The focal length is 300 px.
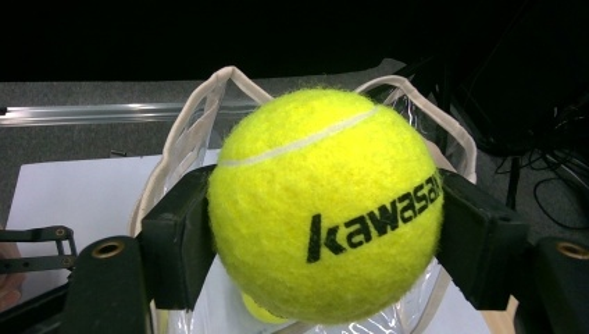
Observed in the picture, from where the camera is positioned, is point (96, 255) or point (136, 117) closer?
point (96, 255)

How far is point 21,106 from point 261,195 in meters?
1.541

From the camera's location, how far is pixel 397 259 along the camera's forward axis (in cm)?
7.1

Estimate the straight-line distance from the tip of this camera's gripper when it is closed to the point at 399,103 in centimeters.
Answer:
26.8

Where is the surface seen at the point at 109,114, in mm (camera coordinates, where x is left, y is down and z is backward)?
(742, -213, -1208)

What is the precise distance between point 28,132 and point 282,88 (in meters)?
0.991

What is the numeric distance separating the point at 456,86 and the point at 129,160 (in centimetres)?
147.6

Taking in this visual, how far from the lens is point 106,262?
0.061 m

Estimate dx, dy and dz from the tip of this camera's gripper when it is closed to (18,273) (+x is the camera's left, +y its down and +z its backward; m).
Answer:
(0.218, 0.072, -0.116)

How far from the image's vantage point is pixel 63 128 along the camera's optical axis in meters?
1.166

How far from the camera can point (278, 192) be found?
0.068 metres

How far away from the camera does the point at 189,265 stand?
72 millimetres

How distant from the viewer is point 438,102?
1405 mm

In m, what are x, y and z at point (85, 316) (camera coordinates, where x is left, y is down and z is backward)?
(0.034, 0.025, -0.050)

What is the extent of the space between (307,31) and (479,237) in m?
1.209

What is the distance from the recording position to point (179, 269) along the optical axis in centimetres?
6.9

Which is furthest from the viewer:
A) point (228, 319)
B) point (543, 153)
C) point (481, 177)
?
point (543, 153)

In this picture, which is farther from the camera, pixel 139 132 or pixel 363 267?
pixel 139 132

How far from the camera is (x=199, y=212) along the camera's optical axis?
0.258 ft

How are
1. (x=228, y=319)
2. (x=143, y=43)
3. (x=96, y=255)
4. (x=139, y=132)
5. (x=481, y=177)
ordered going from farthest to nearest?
(x=481, y=177) → (x=139, y=132) → (x=143, y=43) → (x=228, y=319) → (x=96, y=255)

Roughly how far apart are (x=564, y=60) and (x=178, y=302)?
4.996ft

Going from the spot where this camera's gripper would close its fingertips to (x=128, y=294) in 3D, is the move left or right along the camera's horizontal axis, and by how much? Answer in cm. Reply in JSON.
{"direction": "left", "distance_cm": 3.9}

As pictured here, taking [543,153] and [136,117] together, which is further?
[543,153]

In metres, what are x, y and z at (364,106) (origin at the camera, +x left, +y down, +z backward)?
(-0.018, -0.016, -0.076)

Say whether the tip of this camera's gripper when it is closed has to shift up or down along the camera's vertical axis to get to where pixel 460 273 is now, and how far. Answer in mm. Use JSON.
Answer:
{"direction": "down", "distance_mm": 20}

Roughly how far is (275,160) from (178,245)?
2.9 cm

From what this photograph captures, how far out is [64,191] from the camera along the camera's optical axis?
1.122 feet
